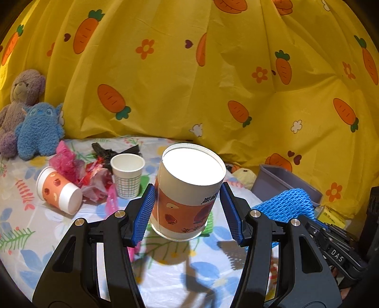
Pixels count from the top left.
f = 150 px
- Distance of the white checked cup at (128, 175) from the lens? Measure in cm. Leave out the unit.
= 24.3
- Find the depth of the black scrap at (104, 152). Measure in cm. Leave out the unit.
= 36.1
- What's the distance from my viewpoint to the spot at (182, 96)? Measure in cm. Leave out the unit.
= 46.7
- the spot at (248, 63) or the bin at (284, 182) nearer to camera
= bin at (284, 182)
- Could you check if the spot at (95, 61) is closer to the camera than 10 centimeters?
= no
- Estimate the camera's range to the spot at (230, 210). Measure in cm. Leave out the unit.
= 8.6
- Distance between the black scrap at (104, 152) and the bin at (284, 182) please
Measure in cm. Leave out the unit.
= 49.7
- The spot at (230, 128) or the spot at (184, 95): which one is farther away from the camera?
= spot at (230, 128)
